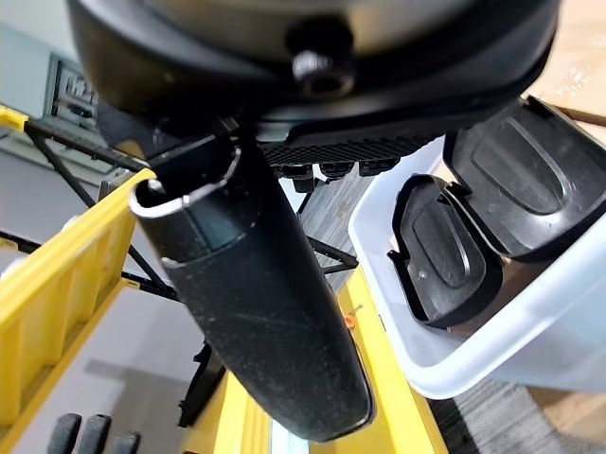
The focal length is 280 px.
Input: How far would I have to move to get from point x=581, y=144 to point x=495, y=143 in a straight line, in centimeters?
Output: ~9.2 centimeters
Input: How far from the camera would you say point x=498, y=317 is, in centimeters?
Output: ~25.1 centimeters
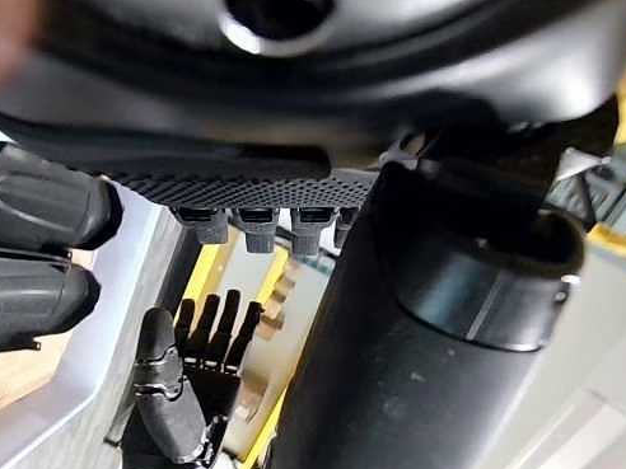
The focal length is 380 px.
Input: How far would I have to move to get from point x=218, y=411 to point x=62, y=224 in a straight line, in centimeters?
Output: ~42.5 centimeters
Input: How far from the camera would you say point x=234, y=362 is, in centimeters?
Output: ~34.5 centimeters
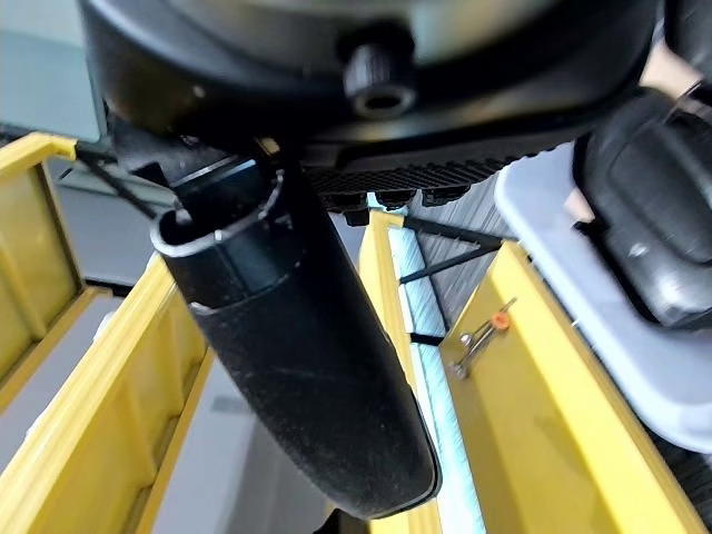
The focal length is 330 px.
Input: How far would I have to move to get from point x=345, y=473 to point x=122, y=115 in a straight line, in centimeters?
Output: ~8.0 centimeters
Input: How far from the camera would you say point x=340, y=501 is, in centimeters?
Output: ~7.7 centimeters
